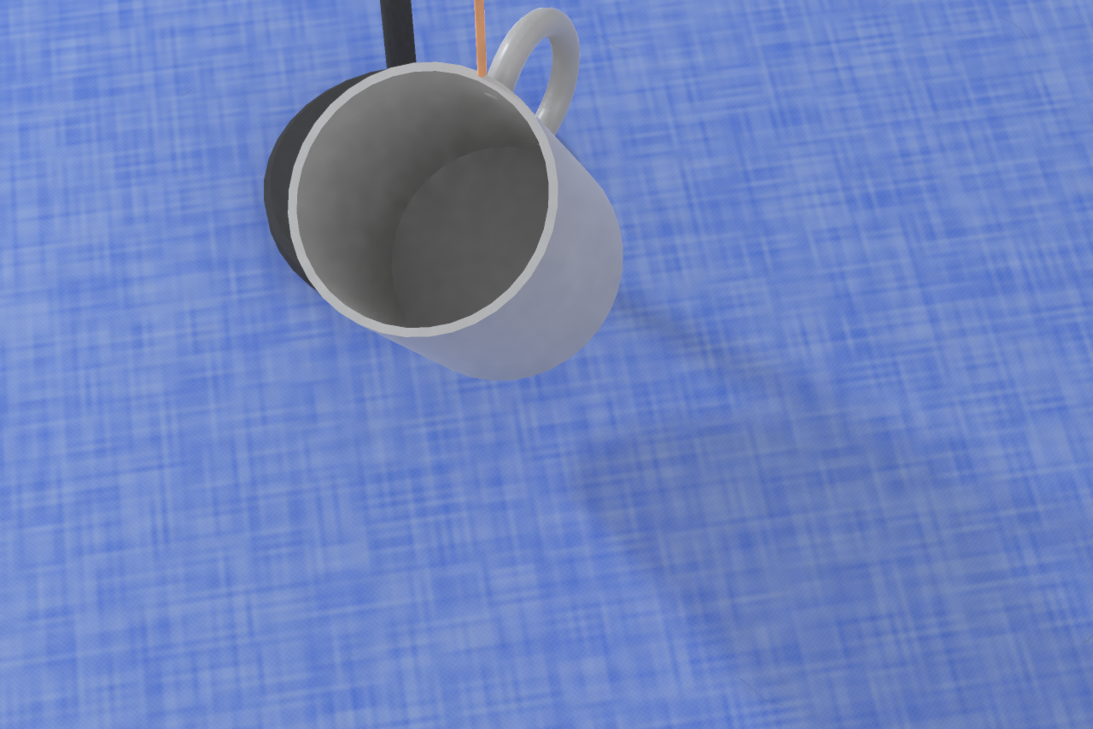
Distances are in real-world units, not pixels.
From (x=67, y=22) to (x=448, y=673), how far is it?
35.2 centimetres

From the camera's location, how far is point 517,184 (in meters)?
0.798

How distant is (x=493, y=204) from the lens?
2.621ft

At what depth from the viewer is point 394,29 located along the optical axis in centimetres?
79.3

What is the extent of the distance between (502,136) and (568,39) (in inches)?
2.17

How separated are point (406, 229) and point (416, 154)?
0.037 m

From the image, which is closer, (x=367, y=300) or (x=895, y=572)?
(x=367, y=300)

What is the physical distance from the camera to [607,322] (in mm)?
860

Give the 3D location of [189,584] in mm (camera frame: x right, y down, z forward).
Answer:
(-132, 81, 800)

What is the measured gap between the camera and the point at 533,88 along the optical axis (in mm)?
922

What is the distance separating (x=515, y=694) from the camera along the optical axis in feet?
2.548

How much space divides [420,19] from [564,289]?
26.0 cm

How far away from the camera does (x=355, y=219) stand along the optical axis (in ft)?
2.496

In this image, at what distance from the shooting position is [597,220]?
745mm

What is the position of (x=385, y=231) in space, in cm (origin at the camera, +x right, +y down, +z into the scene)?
(-5.9, -4.9, 79.4)

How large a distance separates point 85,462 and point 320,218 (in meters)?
0.167

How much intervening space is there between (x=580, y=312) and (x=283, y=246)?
0.165m

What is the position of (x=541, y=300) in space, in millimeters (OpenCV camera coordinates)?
(-2, -21, 707)

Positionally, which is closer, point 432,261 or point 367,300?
point 367,300

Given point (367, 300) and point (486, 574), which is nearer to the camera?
point (367, 300)

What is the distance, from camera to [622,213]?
88.7 centimetres
